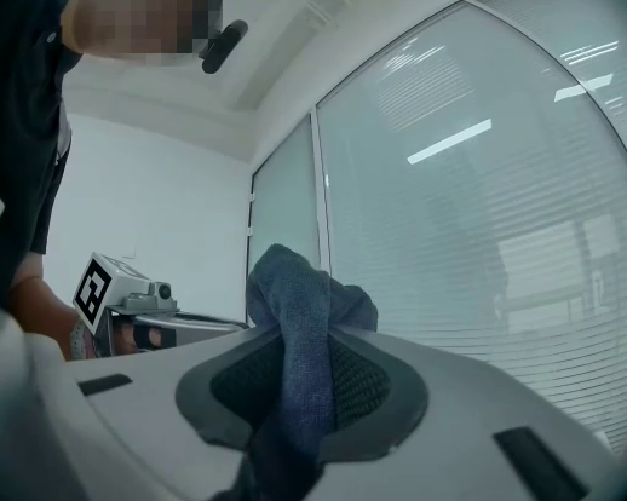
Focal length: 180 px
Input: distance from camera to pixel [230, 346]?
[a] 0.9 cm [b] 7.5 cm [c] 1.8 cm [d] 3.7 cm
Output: [b]
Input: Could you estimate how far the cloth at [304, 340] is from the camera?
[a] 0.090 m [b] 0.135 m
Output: [a]
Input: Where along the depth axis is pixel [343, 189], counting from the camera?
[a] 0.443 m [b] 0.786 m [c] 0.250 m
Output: [b]
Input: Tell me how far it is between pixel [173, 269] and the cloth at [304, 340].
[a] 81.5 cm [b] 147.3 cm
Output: [b]
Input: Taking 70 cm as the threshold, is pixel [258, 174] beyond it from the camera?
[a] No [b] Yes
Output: [b]
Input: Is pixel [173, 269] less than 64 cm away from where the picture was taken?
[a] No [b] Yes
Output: [a]
